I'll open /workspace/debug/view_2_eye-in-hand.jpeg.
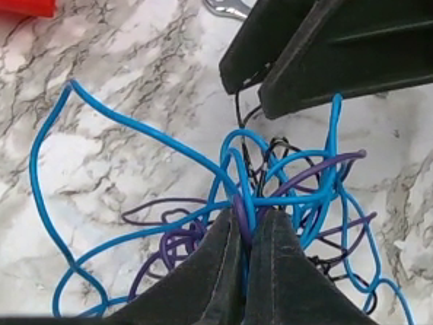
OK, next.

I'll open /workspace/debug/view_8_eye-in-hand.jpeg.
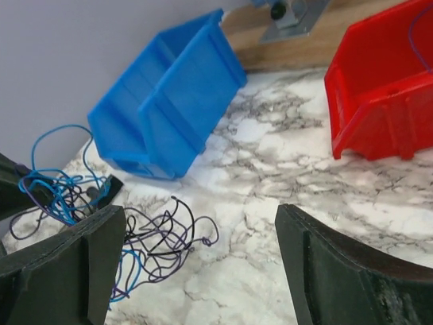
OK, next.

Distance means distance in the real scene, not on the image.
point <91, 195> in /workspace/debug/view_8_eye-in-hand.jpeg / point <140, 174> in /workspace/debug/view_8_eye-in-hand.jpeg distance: 10.5 centimeters
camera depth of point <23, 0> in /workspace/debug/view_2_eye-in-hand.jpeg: 33.7 centimeters
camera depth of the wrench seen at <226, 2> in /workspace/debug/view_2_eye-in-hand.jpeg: 40.8 centimeters
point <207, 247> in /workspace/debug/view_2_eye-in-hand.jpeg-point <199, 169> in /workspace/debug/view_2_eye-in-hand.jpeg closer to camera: point <207, 247> in /workspace/debug/view_2_eye-in-hand.jpeg
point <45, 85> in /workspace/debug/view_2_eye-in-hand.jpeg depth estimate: 34.9 centimeters
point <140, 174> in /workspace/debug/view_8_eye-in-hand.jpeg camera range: 46.0 centimeters
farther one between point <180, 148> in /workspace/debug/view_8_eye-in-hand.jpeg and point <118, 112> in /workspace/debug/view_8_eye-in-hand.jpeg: point <118, 112> in /workspace/debug/view_8_eye-in-hand.jpeg
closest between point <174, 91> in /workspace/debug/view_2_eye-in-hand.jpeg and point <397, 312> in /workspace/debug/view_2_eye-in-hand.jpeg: point <397, 312> in /workspace/debug/view_2_eye-in-hand.jpeg
